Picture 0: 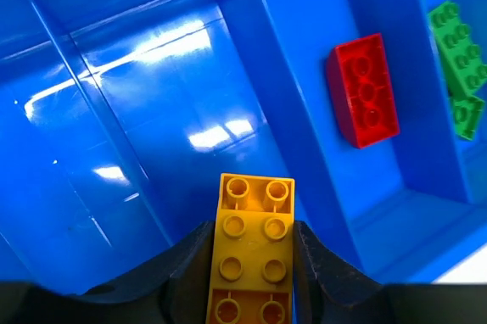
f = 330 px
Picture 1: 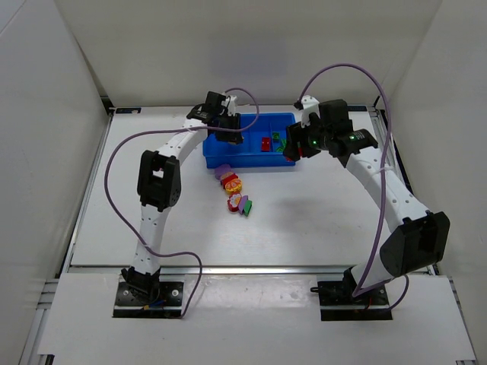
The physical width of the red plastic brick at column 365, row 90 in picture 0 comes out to 38 millimetres.
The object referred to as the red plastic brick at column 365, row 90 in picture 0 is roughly 64 millimetres long.
